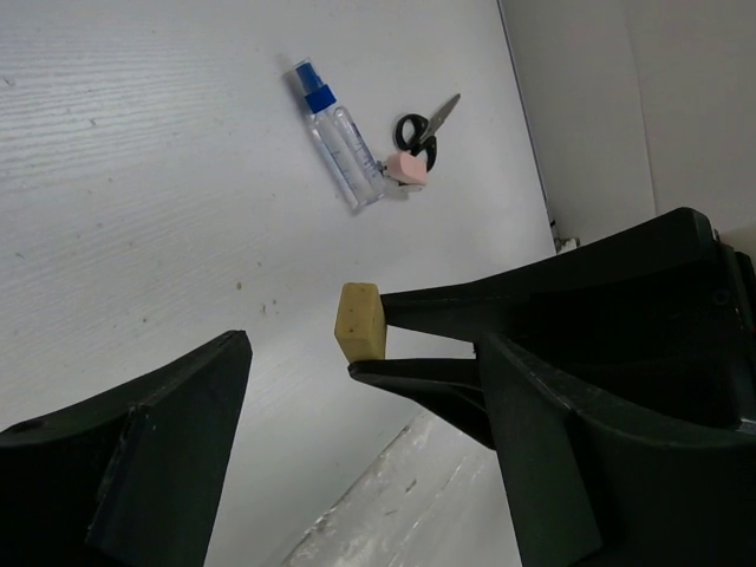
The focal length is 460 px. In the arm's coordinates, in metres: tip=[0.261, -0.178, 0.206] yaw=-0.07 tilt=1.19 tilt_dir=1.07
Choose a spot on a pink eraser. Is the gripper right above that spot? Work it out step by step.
Pink eraser: pixel (410, 169)
Where the gripper would land: (349, 340)
Offset right in the image ≈ 0.220 m
Offset up in the image ≈ 0.163 m
Image right, in the arm's axes = (cos(yaw), sin(yaw)) = (cos(-0.07), sin(-0.07)) = (0.998, -0.070)
Image up, in the arm's axes = (-sin(yaw), cos(yaw)) = (0.070, 0.998)
Move = offset right × image right + offset up × image up = 0.220 × (0.998, -0.070) + 0.163 × (0.070, 0.998) = (0.231, 0.147) m
New position = tip + move = (0.261, -0.178) + (0.231, 0.147) = (0.492, -0.031) m
Length of the move = √(0.231² + 0.147²) = 0.274 m
Lined up (within 0.02 m)? 0.274 ≥ 0.02, so no
